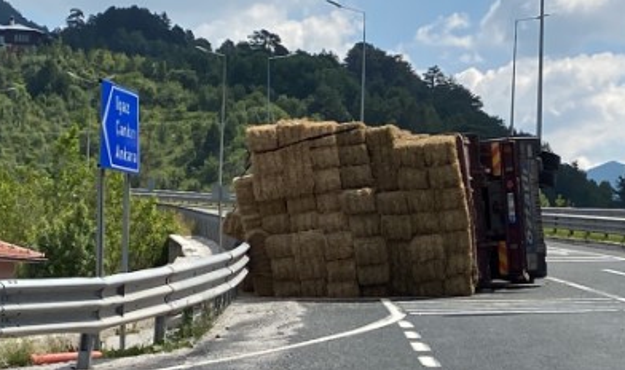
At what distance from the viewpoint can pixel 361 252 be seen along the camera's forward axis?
20.6 meters

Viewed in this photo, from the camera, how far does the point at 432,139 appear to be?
69.0ft

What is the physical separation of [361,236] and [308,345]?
7733 millimetres

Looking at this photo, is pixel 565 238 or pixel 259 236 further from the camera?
pixel 565 238

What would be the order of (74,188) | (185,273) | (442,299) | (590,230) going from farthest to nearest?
(74,188) → (590,230) → (442,299) → (185,273)

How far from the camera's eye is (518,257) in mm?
22161

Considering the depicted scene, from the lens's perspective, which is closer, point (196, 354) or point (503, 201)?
point (196, 354)

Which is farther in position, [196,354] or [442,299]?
[442,299]

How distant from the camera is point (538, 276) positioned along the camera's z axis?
73.9 ft

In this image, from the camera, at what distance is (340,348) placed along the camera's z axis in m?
12.6

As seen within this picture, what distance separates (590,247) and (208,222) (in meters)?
15.9

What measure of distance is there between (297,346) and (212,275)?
12.3 ft

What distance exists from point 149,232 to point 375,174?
1565 inches

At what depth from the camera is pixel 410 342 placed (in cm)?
1310

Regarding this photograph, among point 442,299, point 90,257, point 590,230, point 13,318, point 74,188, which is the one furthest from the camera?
point 74,188

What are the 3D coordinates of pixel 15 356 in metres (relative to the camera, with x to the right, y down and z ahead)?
(-3.08, 1.77, 12.09)

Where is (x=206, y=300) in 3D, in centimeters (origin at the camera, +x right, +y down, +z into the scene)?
(-143, 156, 1572)

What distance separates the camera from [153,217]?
200ft

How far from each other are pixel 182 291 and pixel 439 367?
4.69m

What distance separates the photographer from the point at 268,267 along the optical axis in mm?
21432

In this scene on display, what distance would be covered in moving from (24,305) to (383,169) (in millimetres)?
10950

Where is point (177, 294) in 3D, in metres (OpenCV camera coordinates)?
(-1.65, 1.34, 14.32)

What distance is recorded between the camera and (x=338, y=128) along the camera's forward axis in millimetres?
21182
